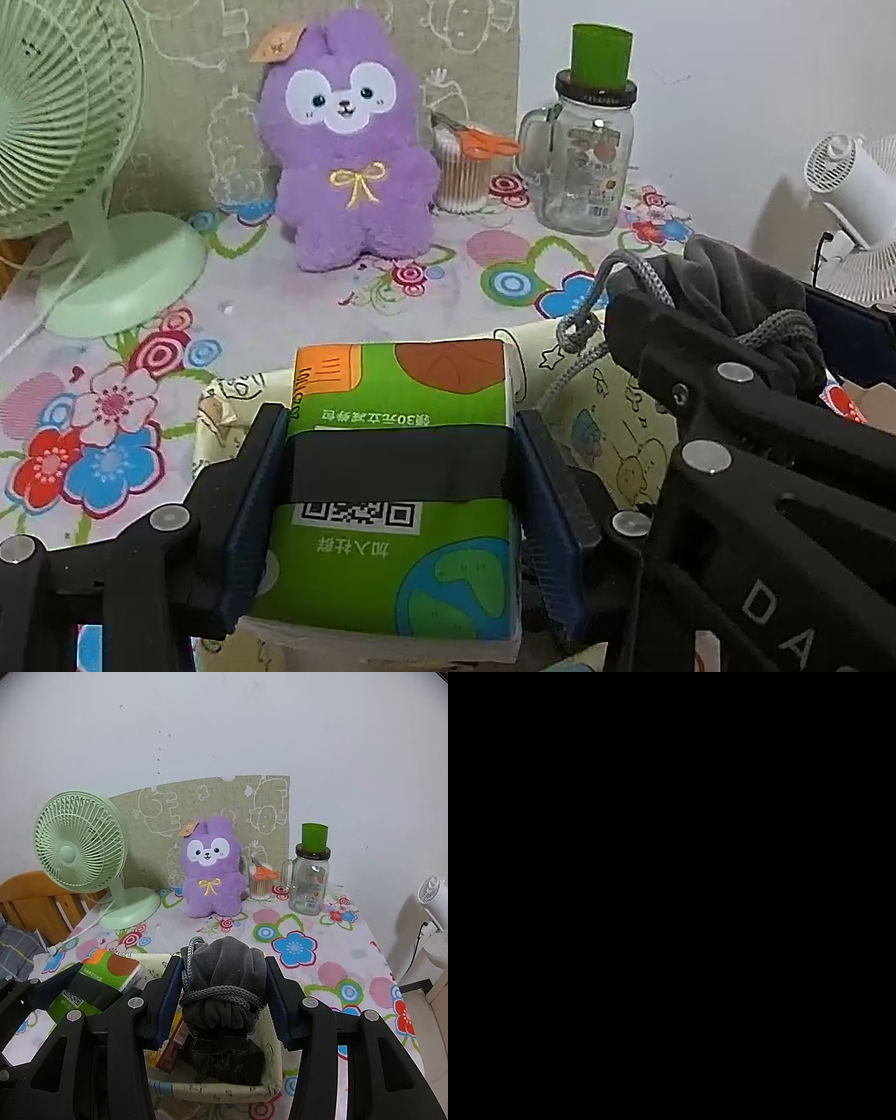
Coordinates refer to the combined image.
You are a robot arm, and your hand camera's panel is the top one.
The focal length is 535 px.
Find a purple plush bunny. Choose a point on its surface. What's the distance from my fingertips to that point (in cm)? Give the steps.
Where the fingertips would meet: pixel (394, 419), depth ≈ 13.1 cm
Purple plush bunny: pixel (351, 148), depth ≈ 40.8 cm
Forward = object depth − fingertip depth = 40.8 − 13.1 = 27.7 cm
Right of the fingertips ≈ -3.4 cm
Down from the fingertips ≈ -13.8 cm
Distance = √(forward² + right² + down²) = √(27.7² + (-3.4)² + (-13.8)²) = 31.1 cm
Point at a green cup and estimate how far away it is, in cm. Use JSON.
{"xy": [601, 58], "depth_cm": 38.3}
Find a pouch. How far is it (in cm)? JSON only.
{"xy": [738, 308], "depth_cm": 11.8}
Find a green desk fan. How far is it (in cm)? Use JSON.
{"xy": [0, 108], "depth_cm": 23.2}
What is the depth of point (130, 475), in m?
0.285
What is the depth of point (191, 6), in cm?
41.8
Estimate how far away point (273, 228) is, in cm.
50.1
